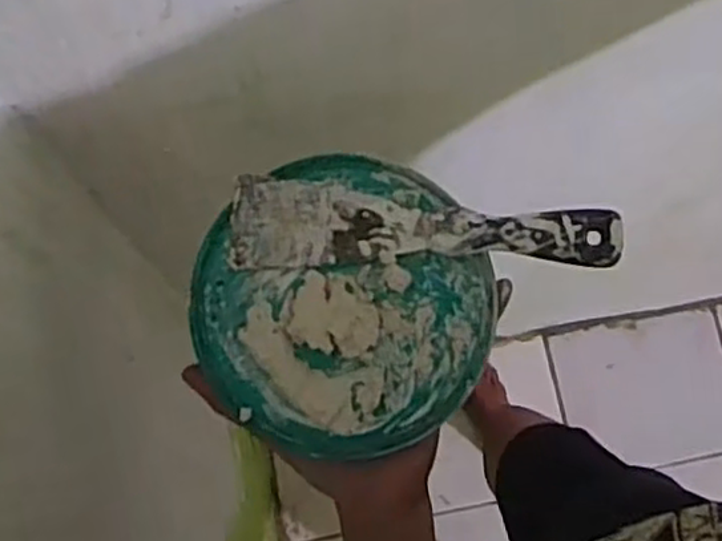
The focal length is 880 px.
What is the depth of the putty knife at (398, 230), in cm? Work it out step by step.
Edge pixels: (231, 220), (622, 220)
Real size parallel to the image plane: about 20.7 cm
Apparent size = 622 - 231 = 391 px
Depth = focal length * real size / apparent size = 880 * 20.7 / 391 = 46.6 cm
